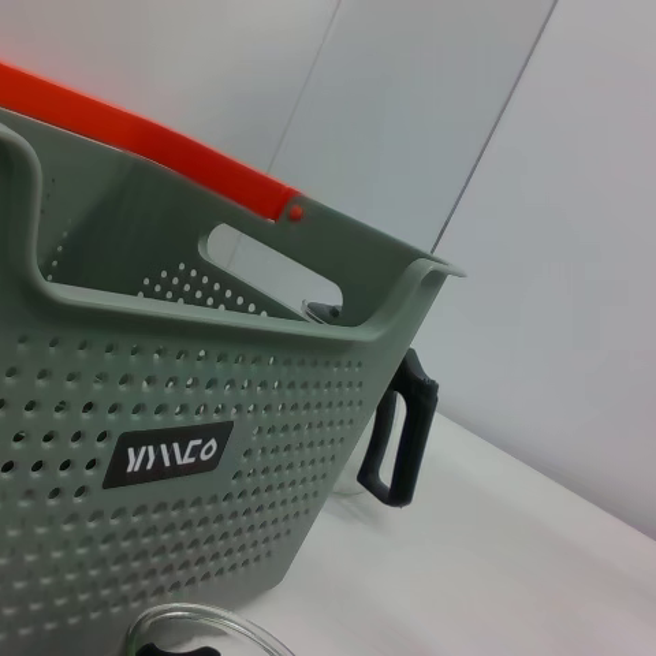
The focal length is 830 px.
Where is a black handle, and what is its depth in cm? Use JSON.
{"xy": [418, 390], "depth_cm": 56.2}
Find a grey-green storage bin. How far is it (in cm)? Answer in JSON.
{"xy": [51, 450], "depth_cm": 25.3}
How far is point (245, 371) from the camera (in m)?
0.302
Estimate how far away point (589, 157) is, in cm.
89.1
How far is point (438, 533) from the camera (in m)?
0.626
